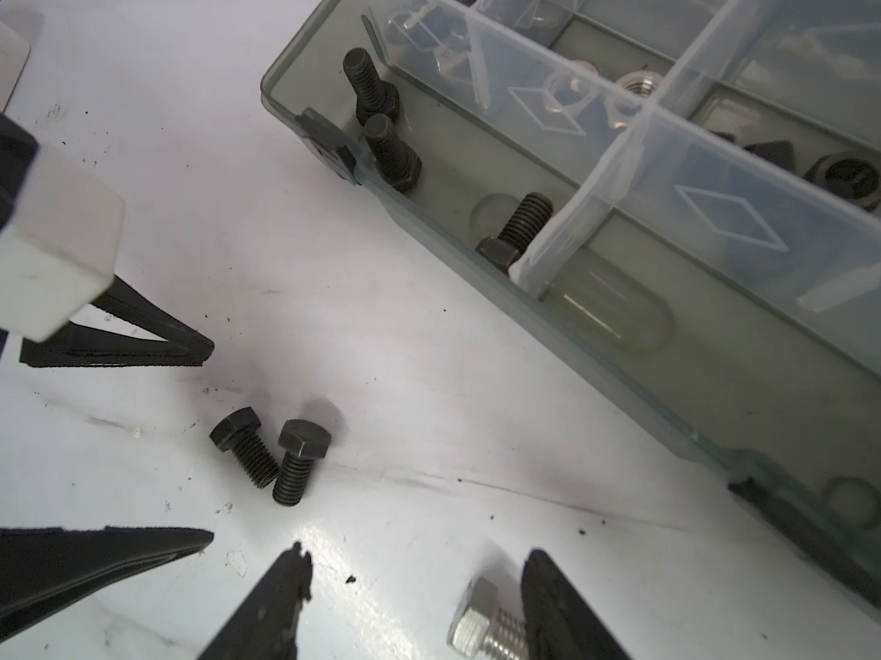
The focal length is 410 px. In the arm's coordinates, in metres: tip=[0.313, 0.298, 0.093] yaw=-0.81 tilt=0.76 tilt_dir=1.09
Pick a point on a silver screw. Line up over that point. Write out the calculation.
Silver screw: pixel (491, 628)
Going straight down, the gripper lands at: (462, 517)
Gap right in the image ≈ 0.013 m
Gap up in the image ≈ -0.030 m
Image right, in the arm's axes = (cos(yaw), sin(yaw)) = (cos(-0.81), sin(-0.81)) = (0.689, -0.724)
Image up, in the arm's axes = (-sin(yaw), cos(yaw)) = (0.724, 0.689)
Move = gap right × image right + gap up × image up = 0.013 × (0.689, -0.724) + (-0.030) × (0.724, 0.689) = (-0.013, -0.030) m
Goal = tip + move = (0.313, 0.298) + (-0.013, -0.030) = (0.300, 0.268) m
Length of the move = √((-0.013)² + (-0.030)²) = 0.033 m
Lined up to begin with (within 0.02 m)? 0.033 ≥ 0.02, so no
